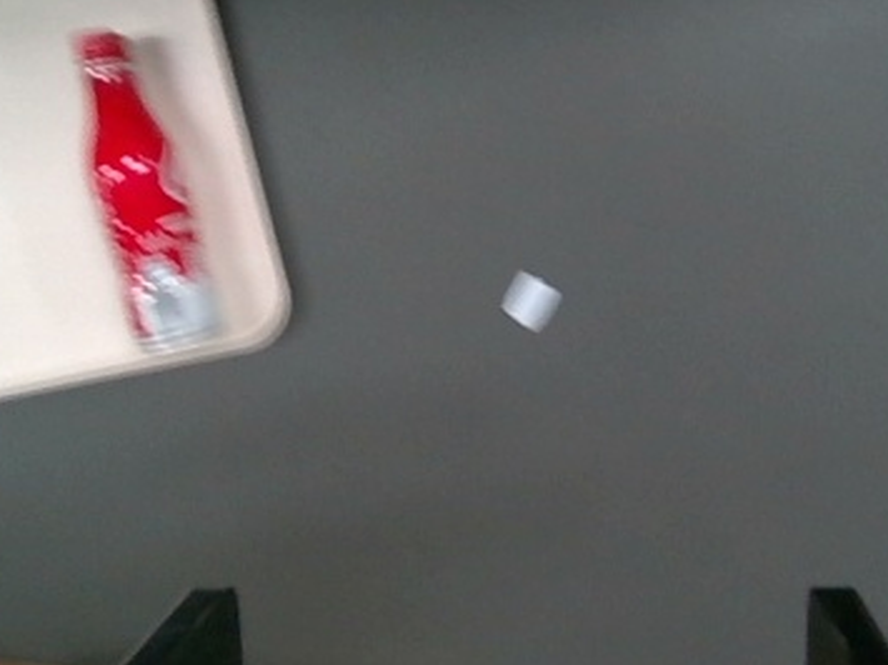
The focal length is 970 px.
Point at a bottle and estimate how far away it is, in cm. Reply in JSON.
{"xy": [143, 198], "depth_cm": 57.1}
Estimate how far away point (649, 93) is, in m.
0.599
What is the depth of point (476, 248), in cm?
61.4
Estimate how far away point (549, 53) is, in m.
0.596
